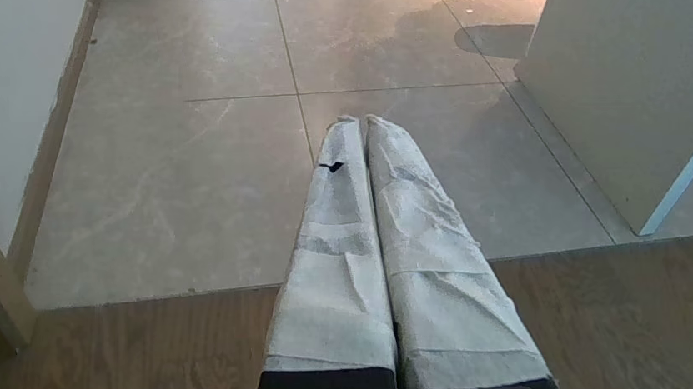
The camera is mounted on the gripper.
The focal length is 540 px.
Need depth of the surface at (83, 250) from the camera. ~104.9 cm
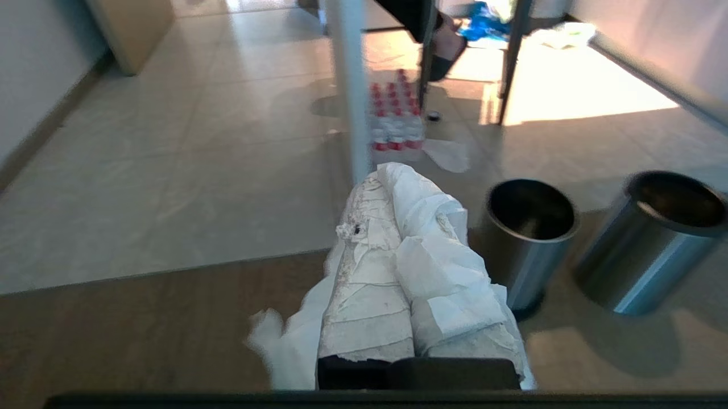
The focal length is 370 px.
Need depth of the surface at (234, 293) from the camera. ~101.2 cm
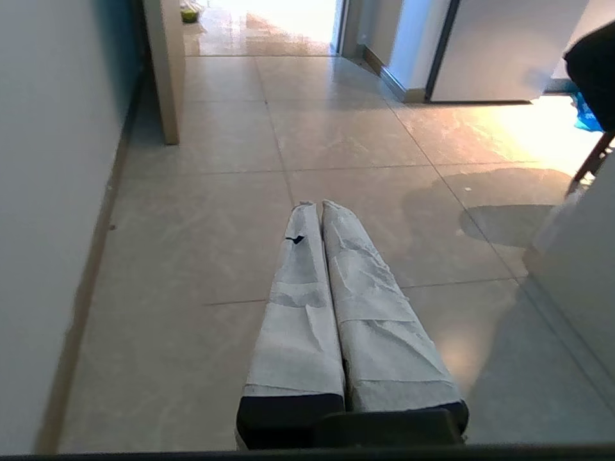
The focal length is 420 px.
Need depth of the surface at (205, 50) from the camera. ~246.3 cm
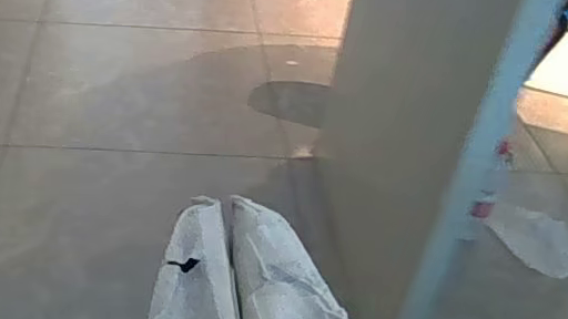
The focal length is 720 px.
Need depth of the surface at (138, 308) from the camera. ~114.1 cm
